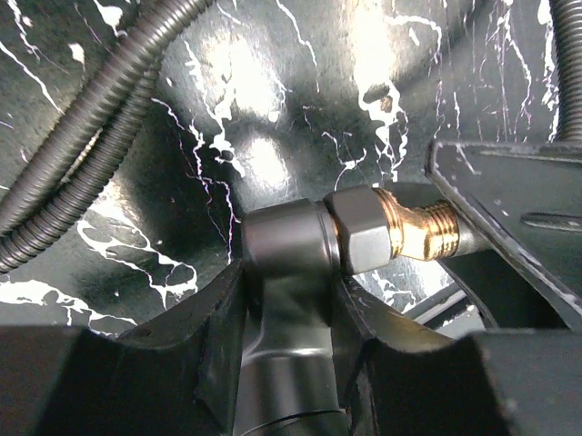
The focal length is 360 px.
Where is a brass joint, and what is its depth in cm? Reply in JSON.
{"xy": [423, 232], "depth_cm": 11.9}
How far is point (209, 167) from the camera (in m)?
0.186
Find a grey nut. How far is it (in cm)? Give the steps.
Pixel: (356, 209)
Edges: (349, 189), (373, 269)
Span in the image = √((373 − 349)² + (269 − 189)²) = 84 px
True span ≈ 2.7 cm
Depth = focal length × true span ÷ span in the image = 360 × 2.7 ÷ 84 = 11.6 cm
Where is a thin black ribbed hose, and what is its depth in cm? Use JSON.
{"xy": [158, 27], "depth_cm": 13.2}
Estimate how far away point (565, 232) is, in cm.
10.9
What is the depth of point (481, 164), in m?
0.119
